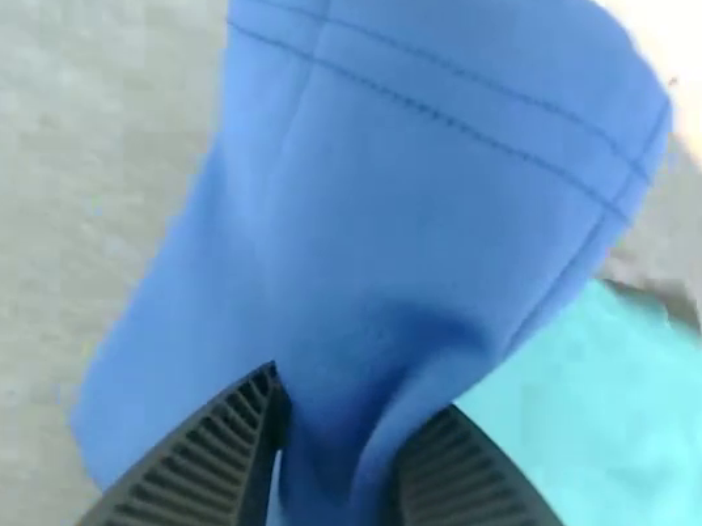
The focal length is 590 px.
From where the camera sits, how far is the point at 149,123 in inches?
10.10

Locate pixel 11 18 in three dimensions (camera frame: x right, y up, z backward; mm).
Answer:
(-145, 105, -256)

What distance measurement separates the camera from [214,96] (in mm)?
266

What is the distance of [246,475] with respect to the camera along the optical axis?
3.66 inches

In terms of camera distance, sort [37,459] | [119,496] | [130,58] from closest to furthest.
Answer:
1. [119,496]
2. [37,459]
3. [130,58]

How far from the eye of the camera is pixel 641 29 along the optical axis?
338 millimetres

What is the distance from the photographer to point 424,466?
0.094 metres

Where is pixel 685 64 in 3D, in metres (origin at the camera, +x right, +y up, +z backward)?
(0.189, 0.112, -0.330)

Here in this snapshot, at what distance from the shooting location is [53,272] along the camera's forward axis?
0.235m

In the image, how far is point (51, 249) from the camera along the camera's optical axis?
0.237 metres

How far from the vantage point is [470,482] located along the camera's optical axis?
9.0 centimetres

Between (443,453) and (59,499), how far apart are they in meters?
0.179

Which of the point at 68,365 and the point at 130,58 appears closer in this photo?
the point at 68,365

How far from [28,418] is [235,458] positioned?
0.162m

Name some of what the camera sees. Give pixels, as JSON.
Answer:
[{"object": "teal shirt", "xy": [614, 429]}, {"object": "blue shirt", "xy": [419, 204]}]

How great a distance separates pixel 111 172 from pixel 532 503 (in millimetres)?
218

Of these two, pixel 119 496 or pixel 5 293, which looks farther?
pixel 5 293

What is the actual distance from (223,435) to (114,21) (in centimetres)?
22.8
